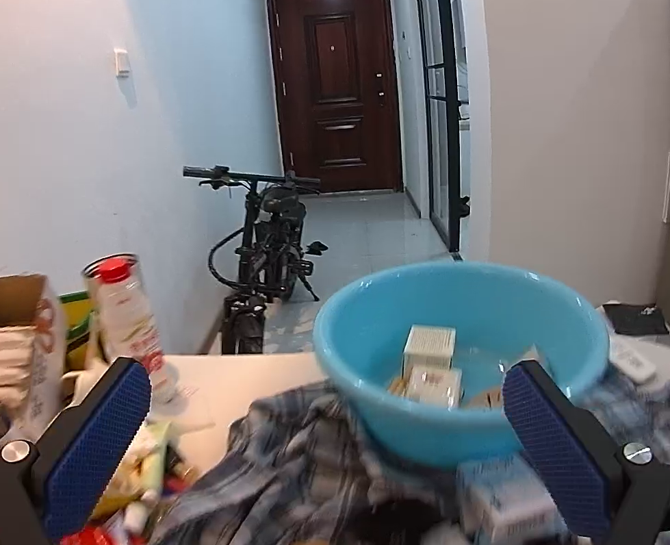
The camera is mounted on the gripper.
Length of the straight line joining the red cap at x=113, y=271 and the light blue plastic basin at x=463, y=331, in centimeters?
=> 43.2 cm.
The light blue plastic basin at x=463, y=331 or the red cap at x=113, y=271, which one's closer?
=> The red cap.
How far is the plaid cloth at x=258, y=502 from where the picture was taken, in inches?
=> 12.4 in.
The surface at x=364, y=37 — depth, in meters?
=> 3.505 m.
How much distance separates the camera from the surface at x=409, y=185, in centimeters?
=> 382.4 cm.
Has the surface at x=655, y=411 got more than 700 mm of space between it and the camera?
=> Nope.
